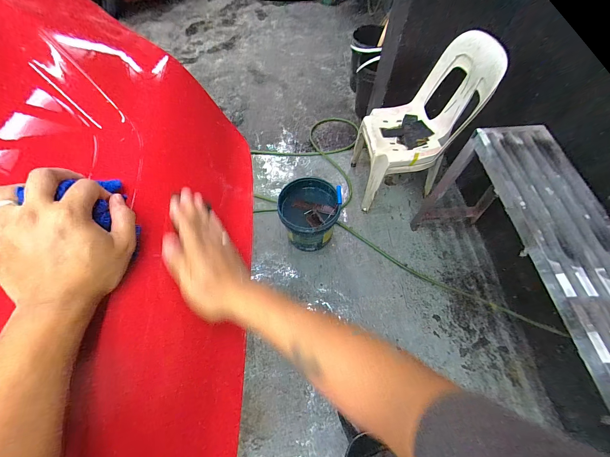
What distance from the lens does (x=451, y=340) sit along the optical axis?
4.416 feet

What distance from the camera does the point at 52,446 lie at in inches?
7.52

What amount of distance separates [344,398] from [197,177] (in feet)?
1.303

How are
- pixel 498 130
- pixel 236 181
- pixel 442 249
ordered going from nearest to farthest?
pixel 236 181 < pixel 498 130 < pixel 442 249

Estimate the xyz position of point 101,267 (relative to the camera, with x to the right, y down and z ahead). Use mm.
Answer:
(-199, 39, 265)

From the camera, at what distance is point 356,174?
6.216ft

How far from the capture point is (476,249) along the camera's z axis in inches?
62.75

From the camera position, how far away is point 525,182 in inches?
37.87

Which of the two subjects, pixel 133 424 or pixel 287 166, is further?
pixel 287 166

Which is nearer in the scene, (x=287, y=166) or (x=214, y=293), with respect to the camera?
(x=214, y=293)

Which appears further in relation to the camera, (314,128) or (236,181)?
(314,128)

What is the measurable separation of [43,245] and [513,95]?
1539mm

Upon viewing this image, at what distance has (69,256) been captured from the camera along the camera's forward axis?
0.818ft

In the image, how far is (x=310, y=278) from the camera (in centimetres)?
148.2

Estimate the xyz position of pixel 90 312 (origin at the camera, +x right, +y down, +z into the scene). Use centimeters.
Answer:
(-20.5, 8.0, 25.9)

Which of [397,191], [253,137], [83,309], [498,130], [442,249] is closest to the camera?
[83,309]

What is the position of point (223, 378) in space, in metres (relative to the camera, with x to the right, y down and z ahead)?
(-0.111, 0.204, 0.370)

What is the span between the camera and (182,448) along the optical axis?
1.026 feet

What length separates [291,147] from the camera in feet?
6.775

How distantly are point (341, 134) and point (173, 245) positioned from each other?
6.643 feet

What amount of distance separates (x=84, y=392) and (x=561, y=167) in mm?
1487

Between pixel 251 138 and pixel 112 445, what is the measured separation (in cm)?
208.5

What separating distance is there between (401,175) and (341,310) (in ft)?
3.327
